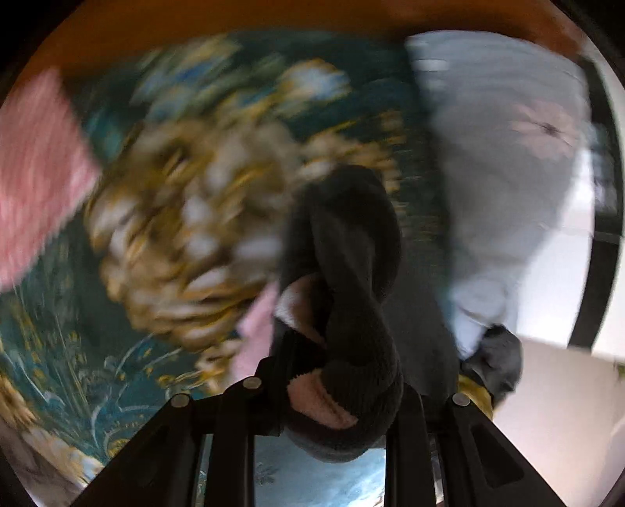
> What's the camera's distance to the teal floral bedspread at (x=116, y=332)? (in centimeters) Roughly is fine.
The depth is 16 centimeters.
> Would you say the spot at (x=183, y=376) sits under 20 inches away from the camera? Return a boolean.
True
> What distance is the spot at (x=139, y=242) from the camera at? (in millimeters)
Depth: 173 millimeters.
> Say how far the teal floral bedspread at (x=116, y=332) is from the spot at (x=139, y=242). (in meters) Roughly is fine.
Straight line: 0.09 meters.
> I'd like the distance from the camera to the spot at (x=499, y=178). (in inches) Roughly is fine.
Depth: 13 inches.
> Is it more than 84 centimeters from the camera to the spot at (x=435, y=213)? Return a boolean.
False
